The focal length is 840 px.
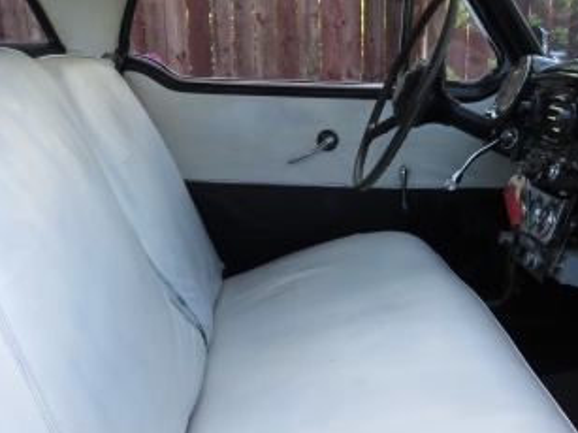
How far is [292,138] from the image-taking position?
107 inches

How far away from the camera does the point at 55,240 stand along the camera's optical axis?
1224 millimetres

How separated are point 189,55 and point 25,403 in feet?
6.41

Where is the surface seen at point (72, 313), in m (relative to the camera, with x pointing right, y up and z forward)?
(-0.29, -0.13, 1.15)

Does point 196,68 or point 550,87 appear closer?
point 550,87

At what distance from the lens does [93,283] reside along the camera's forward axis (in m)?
1.26

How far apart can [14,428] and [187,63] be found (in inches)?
76.3

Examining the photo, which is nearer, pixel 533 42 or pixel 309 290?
pixel 309 290

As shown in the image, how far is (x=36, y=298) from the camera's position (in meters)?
1.09

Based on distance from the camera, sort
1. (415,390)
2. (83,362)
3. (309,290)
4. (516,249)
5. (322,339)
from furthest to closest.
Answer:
1. (516,249)
2. (309,290)
3. (322,339)
4. (415,390)
5. (83,362)

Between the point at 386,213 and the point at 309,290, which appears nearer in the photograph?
the point at 309,290

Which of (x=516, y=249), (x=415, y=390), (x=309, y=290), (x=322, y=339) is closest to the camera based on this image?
(x=415, y=390)

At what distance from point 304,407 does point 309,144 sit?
1.42 meters

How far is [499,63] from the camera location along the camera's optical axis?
8.82ft

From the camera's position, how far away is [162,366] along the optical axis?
1395mm

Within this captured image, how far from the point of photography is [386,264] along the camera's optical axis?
2083mm

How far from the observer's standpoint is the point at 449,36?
2.11m

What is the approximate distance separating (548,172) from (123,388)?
131 centimetres

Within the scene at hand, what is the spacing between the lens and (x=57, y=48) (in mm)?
2659

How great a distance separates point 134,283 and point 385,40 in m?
1.66

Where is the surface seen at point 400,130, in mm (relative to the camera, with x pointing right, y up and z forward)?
(275, 210, 2060)

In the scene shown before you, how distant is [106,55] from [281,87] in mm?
544

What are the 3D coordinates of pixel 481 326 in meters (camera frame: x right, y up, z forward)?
(0.37, -0.21, 1.60)
